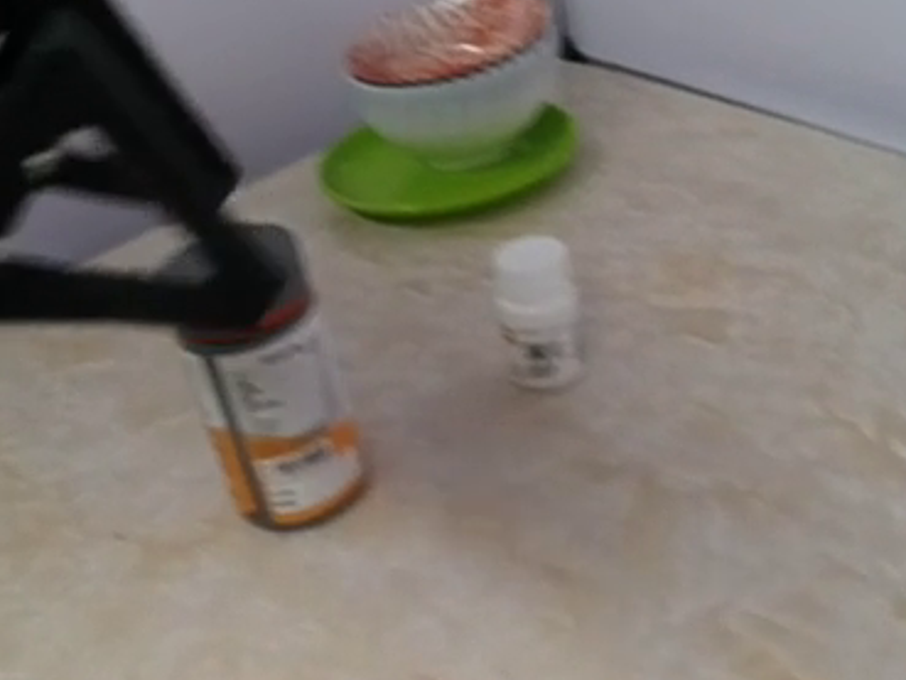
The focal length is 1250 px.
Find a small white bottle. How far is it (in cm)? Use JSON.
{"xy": [536, 303], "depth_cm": 50.1}
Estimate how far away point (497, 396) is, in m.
0.53
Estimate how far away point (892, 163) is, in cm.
64.0
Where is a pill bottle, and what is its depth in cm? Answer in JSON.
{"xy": [268, 384], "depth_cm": 43.9}
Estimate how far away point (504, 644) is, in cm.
41.5
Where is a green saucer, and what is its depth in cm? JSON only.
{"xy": [371, 175], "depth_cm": 72.0}
